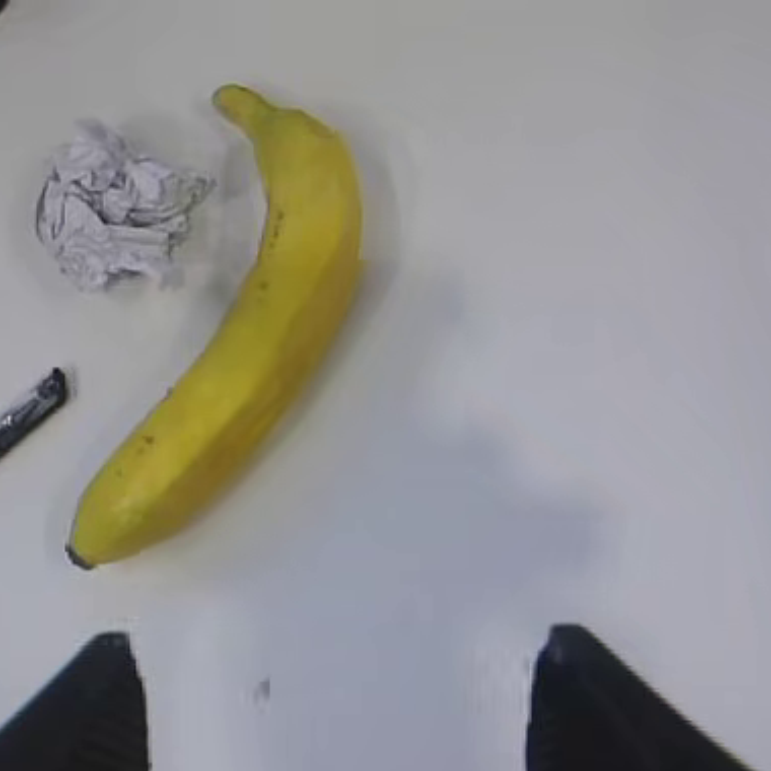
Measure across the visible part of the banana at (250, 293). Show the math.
Physical span ≈ 16.4 cm
Edges: (171, 534), (310, 116)
Span in pixels = √((310 − 171)² + (534 − 116)²) = 441 px
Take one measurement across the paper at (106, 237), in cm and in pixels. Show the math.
Physical span ≈ 5.5 cm
Edges: (85, 288), (141, 153)
Span in pixels = √((141 − 85)² + (288 − 153)²) = 146 px
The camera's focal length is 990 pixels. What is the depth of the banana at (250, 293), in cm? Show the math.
Depth = focal length × physical span ÷ span in pixels = 990 × 16.4 ÷ 441 = 36.8 cm
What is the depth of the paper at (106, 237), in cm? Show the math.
Depth = focal length × physical span ÷ span in pixels = 990 × 5.5 ÷ 146 = 37.3 cm
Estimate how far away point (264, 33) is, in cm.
41.3
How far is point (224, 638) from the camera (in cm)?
36.9
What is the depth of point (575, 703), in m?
0.098
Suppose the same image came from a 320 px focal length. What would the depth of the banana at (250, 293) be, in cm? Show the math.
Depth = focal length × physical span ÷ span in pixels = 320 × 16.4 ÷ 441 = 11.9 cm
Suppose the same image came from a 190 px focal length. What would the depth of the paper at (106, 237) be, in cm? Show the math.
Depth = focal length × physical span ÷ span in pixels = 190 × 5.5 ÷ 146 = 7.2 cm
